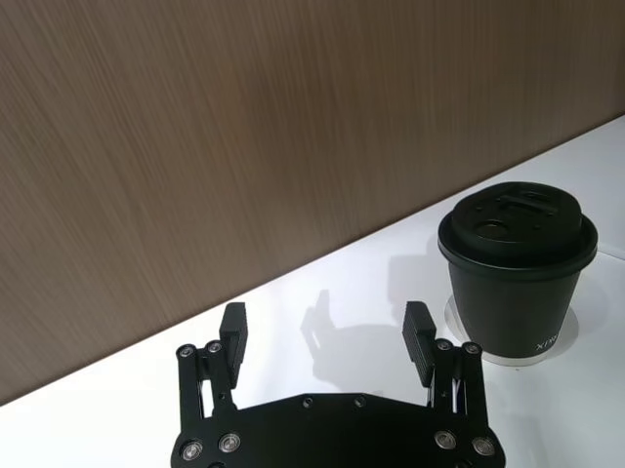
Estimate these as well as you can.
how much behind the cup at x=518, y=273 is the spot at pixel x=144, y=116
Give it in centimeters. A rough figure will do. Digits only. Answer: 10
how much behind the spot at pixel x=83, y=429 is the spot at pixel x=623, y=226
Give it in centimeters. A rough figure will do. Digits only. Answer: 8
how much behind the spot at pixel x=25, y=86 is the spot at pixel x=307, y=45
Give it in centimeters. A rough figure will do. Digits only. Answer: 8
What's the depth to the spot at pixel x=619, y=303? Give it in centimeters. A rough figure will do. Digits only. Answer: 28
The spot at pixel x=236, y=230 closer than 90 cm to the lens? Reply YES or NO. Answer: YES
What is the direct line distance between the cup at x=518, y=273 and the spot at pixel x=25, y=86? Give it in centimeters. A rough figure will do. Digits only. Answer: 34
